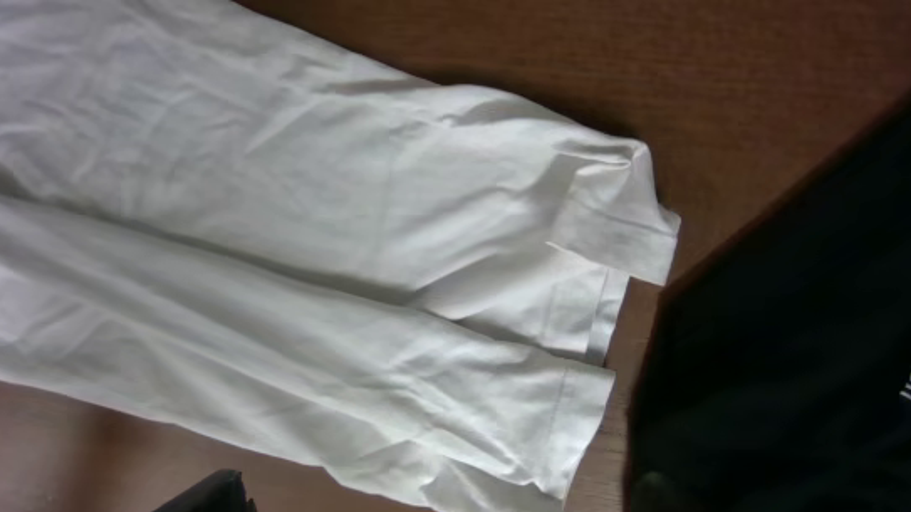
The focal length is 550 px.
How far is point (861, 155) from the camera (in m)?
0.260
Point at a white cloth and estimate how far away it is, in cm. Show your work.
Pixel: (265, 242)
Opposite edges: (189, 429), (319, 41)
Span in pixels = sqrt((319 - 189)^2 + (429 - 41)^2) = 409 px
Physical span: about 25.0 cm
Distance from the camera = focal length * physical span / span in pixels = 550 * 25.0 / 409 = 33.6 cm
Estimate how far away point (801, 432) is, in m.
0.274
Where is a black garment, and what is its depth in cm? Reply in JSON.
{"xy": [806, 420], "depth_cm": 27.4}
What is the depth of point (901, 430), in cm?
26.2
